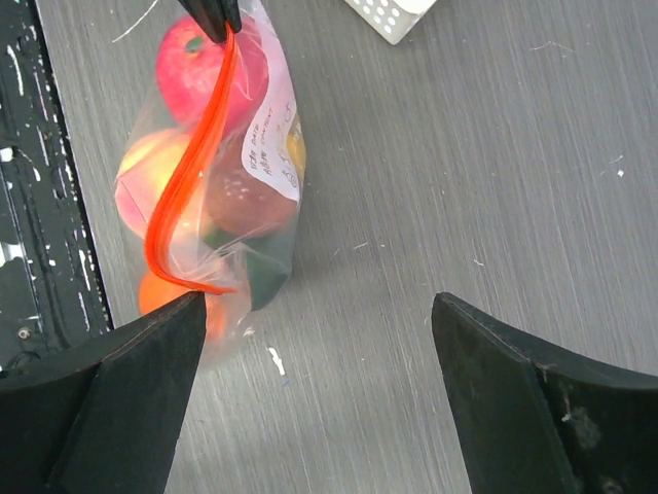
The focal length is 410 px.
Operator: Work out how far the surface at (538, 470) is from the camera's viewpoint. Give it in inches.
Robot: Roughly 3.0 in from the viewpoint.
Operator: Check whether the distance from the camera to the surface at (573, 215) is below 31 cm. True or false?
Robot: False.
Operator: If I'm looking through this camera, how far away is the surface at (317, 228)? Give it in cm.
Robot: The surface at (317, 228) sits about 43.2 cm away.
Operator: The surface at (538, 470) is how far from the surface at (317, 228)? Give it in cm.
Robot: Just about 36.4 cm.
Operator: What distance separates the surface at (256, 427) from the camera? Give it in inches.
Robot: Estimated at 16.6 in.
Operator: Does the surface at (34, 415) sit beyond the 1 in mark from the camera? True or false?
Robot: True.
